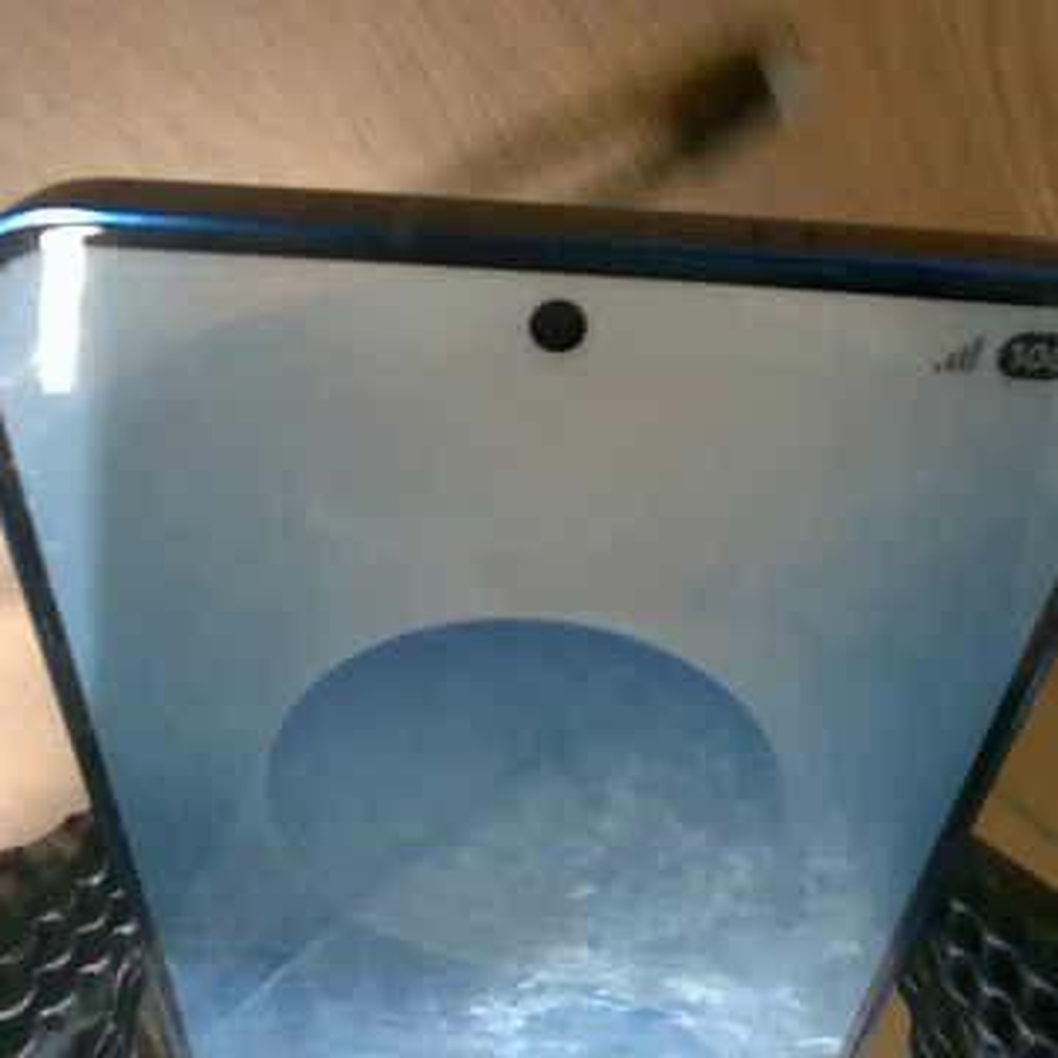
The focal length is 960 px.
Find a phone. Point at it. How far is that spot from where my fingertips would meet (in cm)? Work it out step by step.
Where the fingertips would meet: pixel (532, 869), depth ≈ 9.5 cm
Phone: pixel (562, 518), depth ≈ 6.3 cm
Forward = object depth − fingertip depth = 6.3 − 9.5 = -3.2 cm
Right of the fingertips ≈ 0.2 cm
Down from the fingertips ≈ -3.5 cm
Total distance = √(forward² + right² + down²) = √((-3.2)² + 0.2² + (-3.5)²) = 4.7 cm
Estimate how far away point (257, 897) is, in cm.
8.5
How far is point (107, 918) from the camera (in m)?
0.082
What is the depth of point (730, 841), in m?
0.080
